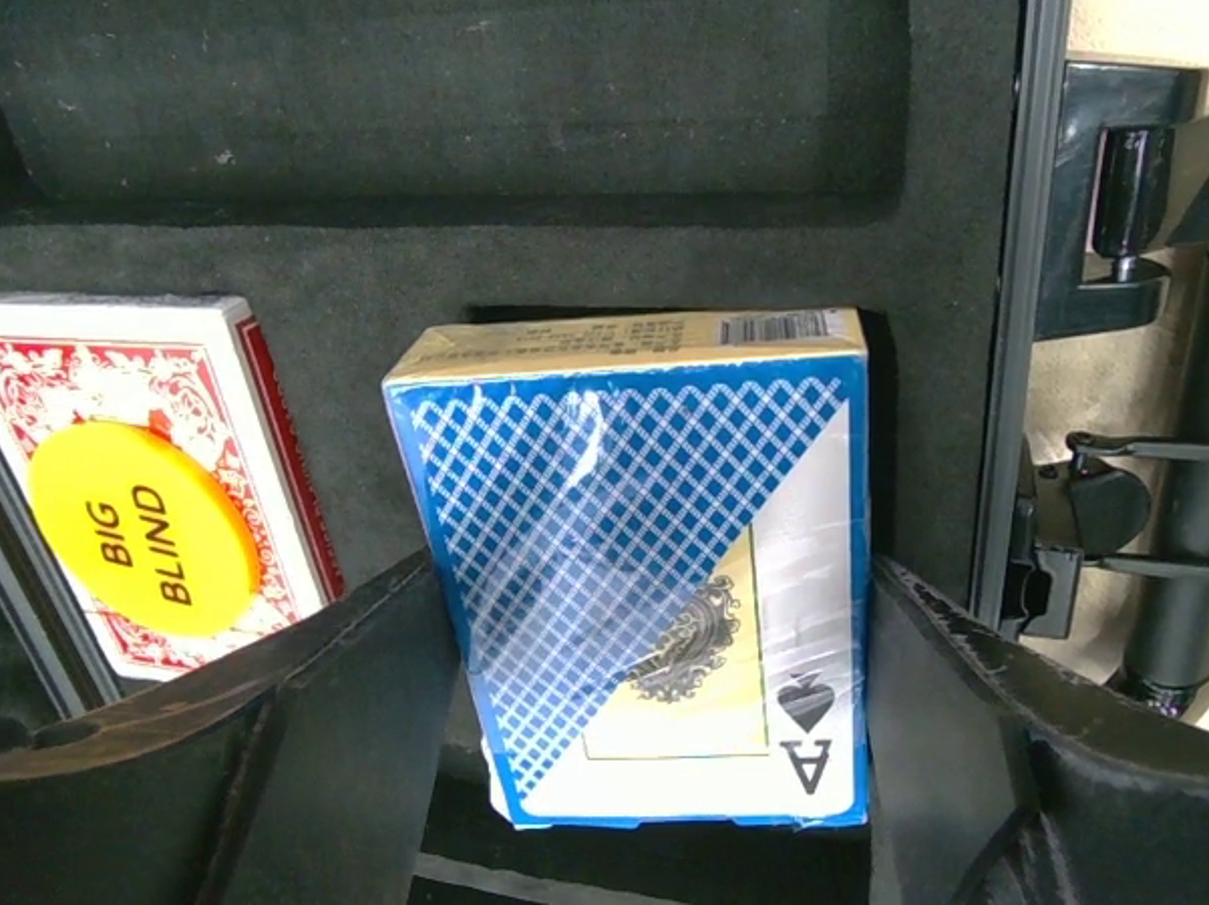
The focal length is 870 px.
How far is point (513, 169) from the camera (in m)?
0.145
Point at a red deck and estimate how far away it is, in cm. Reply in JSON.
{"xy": [274, 413], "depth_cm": 15.2}
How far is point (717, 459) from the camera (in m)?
0.114
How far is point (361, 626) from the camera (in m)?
0.104
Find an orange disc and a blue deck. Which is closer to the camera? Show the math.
Orange disc: pixel (141, 523), depth ≈ 16.5 cm
Blue deck: pixel (646, 544), depth ≈ 12.0 cm
Compare the depths: 12.0 < 16.5
Closer: blue deck
